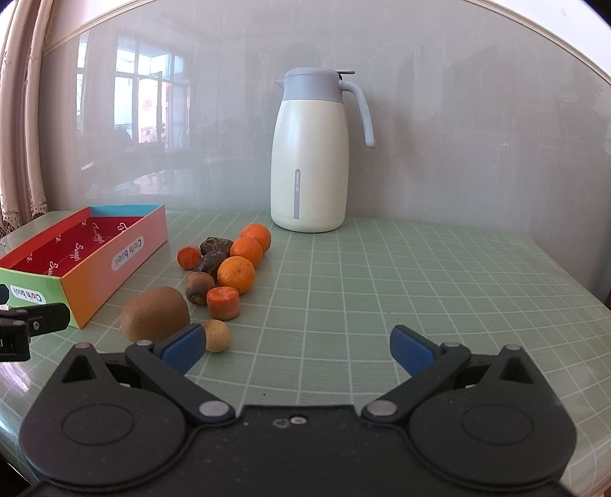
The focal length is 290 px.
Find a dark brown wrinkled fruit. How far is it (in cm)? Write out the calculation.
Pixel: (198, 283)
Edge pixels: (191, 302), (204, 272)
Size in pixels = sqrt((204 - 191)^2 + (302 - 272)^2) = 33 px
True size ≈ 3.2 cm
Distance = focal length * true size / size in pixels = 290 * 3.2 / 33 = 28.1 cm
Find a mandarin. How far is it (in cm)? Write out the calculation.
Pixel: (236, 271)
Edge pixels: (219, 266), (254, 281)
Size in pixels = sqrt((254 - 219)^2 + (281 - 266)^2) = 38 px
True size ≈ 3.8 cm
Distance = focal length * true size / size in pixels = 290 * 3.8 / 38 = 29.0 cm
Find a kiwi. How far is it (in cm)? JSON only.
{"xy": [157, 313], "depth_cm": 19.6}
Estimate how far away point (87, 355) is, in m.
0.07
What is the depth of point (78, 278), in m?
0.21
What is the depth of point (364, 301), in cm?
28.7
